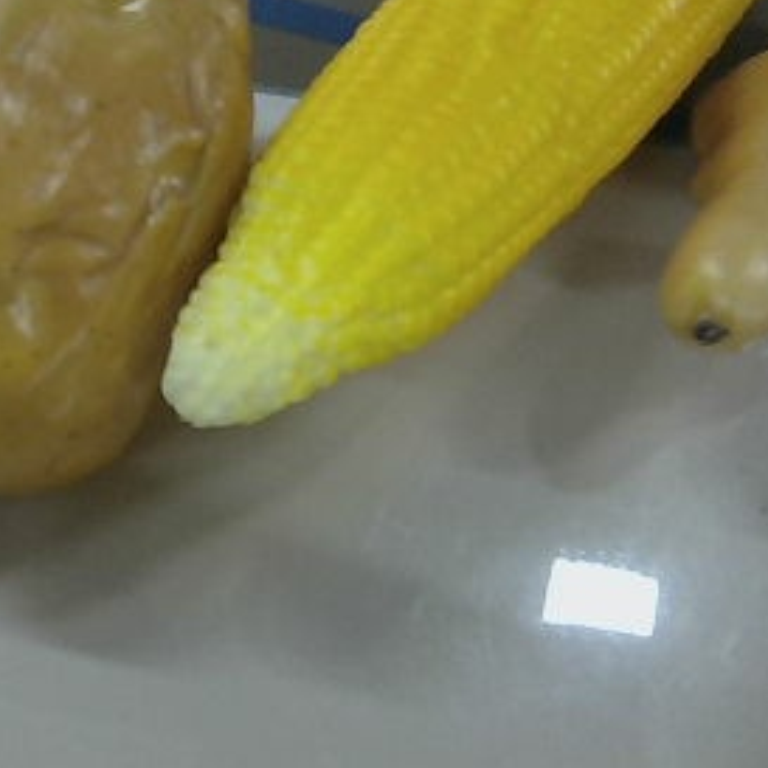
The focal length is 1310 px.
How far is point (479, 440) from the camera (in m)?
0.23
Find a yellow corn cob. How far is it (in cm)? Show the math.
Pixel: (519, 63)
Edges: (370, 20), (565, 215)
Size in pixels = sqrt((565 - 370)^2 + (215 - 20)^2) = 276 px
Actual size ≈ 4.5 cm
Depth = focal length * actual size / size in pixels = 1310 * 4.5 / 276 = 21.4 cm
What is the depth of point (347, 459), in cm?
22.0
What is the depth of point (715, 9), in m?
0.23
